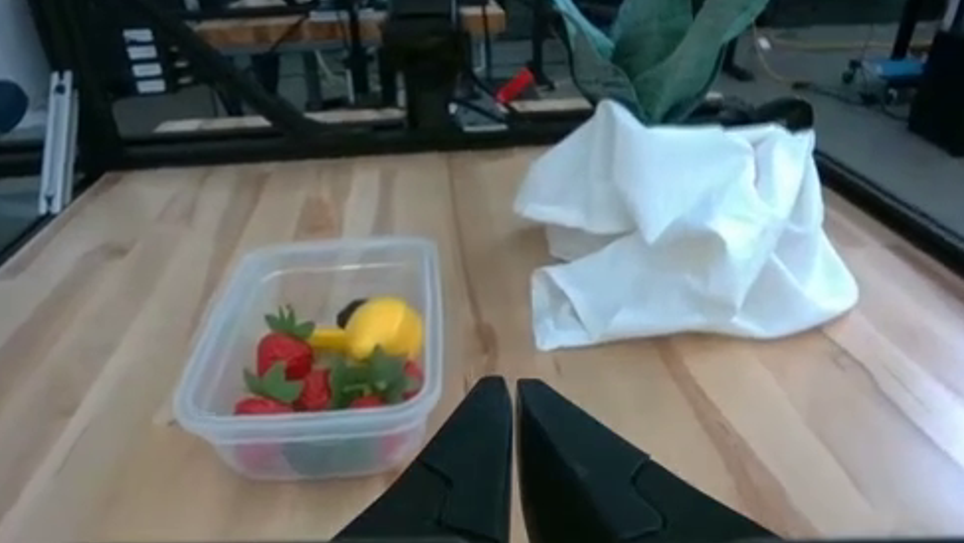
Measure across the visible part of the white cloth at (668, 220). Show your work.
Physical span ≈ 18.1 cm
Opposite edges: (546, 227), (823, 212)
Apparent span = √((823 - 546)² + (227 - 212)²) = 277 px
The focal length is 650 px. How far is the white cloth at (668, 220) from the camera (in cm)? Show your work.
Depth = focal length · physical span / apparent span = 650 · 18.1 / 277 = 42.5 cm
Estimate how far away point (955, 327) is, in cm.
39.4
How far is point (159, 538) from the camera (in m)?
0.286
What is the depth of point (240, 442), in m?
0.278
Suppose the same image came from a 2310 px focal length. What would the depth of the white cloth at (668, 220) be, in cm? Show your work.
Depth = focal length · physical span / apparent span = 2310 · 18.1 / 277 = 150.9 cm
